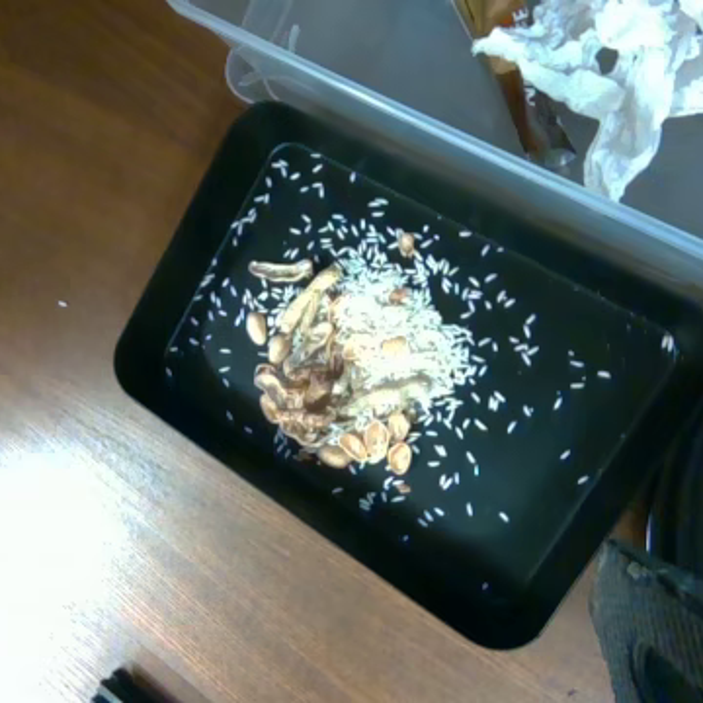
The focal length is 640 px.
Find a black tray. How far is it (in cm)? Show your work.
Pixel: (487, 567)
Edges: (182, 224), (627, 500)
Size in pixels = √((627 − 182)² + (500 − 224)²) = 524 px
Actual size ≈ 28.0 cm
Depth = focal length × actual size / size in pixels = 640 × 28.0 / 524 = 34.2 cm
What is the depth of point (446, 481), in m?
0.347
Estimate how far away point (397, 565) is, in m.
0.348
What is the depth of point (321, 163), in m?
0.376
